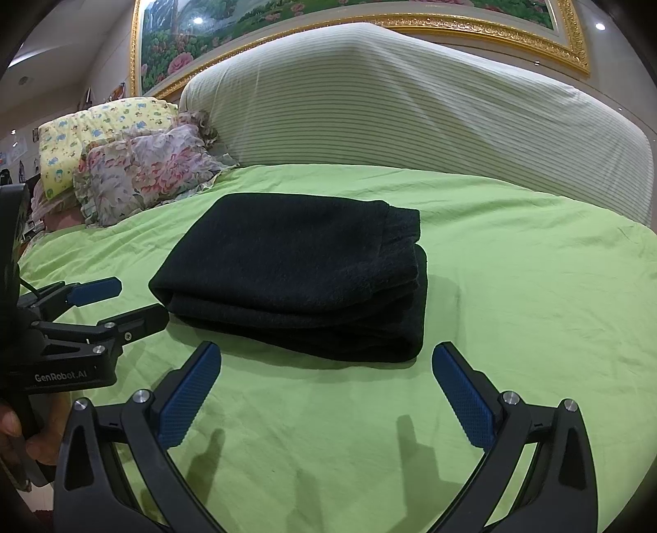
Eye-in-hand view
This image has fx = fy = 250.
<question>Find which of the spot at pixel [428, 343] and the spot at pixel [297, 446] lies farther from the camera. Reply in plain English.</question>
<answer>The spot at pixel [428, 343] is the farther one.</answer>
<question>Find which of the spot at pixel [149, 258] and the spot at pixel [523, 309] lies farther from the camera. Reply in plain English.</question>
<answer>The spot at pixel [149, 258] is the farther one.</answer>
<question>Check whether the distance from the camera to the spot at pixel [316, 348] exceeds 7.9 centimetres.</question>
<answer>yes</answer>
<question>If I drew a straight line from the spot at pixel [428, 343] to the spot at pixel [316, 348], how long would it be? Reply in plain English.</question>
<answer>Around 8.5 centimetres.</answer>
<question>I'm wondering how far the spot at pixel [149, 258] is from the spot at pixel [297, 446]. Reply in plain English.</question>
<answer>About 34.9 centimetres.</answer>
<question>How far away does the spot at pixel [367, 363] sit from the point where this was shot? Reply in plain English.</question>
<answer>Roughly 17.4 centimetres.</answer>
